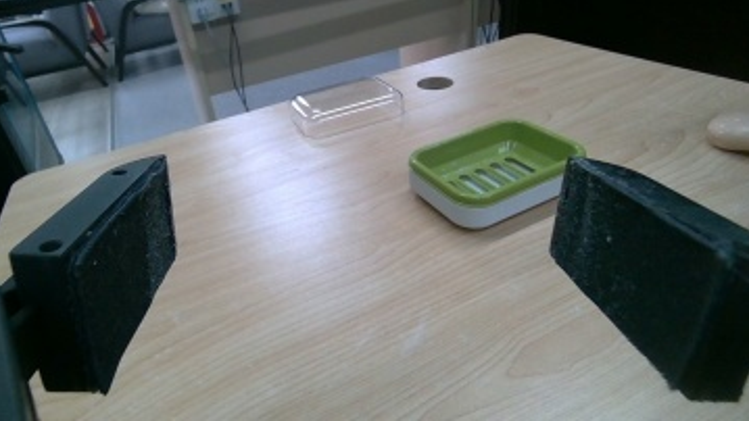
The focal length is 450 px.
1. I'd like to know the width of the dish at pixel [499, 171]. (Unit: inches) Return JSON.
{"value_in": 5.3}
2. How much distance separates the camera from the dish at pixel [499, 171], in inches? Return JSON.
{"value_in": 15.8}
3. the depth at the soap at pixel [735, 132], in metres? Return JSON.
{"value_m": 0.391}
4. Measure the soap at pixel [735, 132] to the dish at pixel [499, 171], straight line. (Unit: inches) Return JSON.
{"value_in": 8.1}
